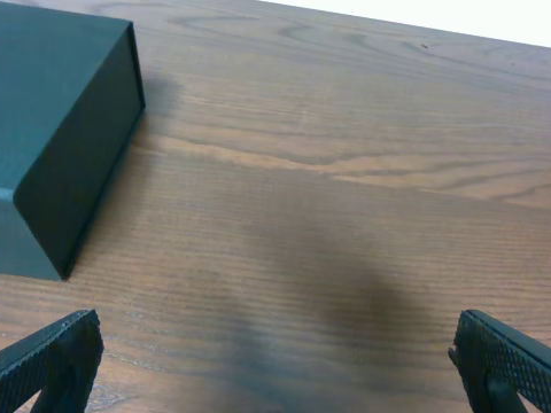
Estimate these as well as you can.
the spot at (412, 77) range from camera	44.5 cm
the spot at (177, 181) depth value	29.1 cm
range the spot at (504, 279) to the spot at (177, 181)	25.5 cm
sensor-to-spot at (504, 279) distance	27.0 cm
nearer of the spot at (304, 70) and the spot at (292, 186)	the spot at (292, 186)
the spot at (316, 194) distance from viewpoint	30.1 cm
